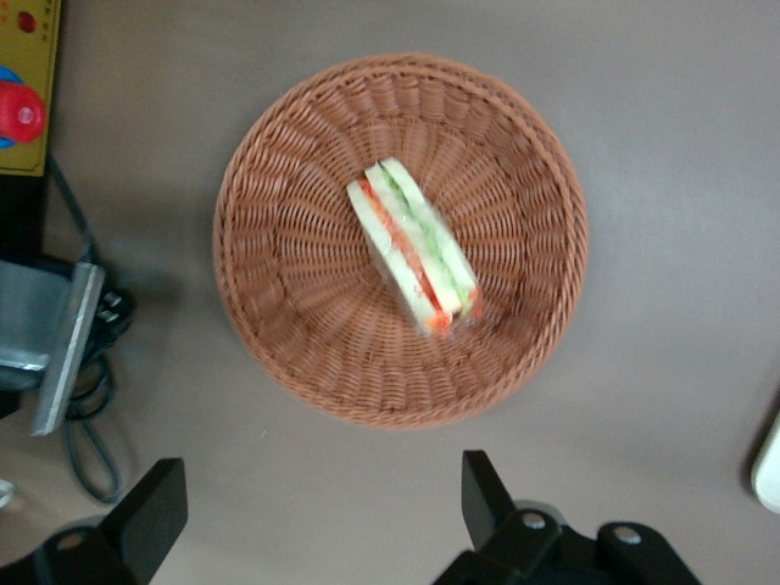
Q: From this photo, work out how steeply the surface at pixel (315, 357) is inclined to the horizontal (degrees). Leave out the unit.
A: 55
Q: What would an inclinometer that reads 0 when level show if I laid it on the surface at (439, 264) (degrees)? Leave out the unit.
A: 42
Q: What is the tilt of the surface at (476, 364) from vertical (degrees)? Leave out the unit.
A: 38
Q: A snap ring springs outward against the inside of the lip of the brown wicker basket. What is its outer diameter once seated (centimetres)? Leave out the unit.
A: 27.5
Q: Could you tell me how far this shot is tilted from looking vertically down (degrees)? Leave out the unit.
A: 12
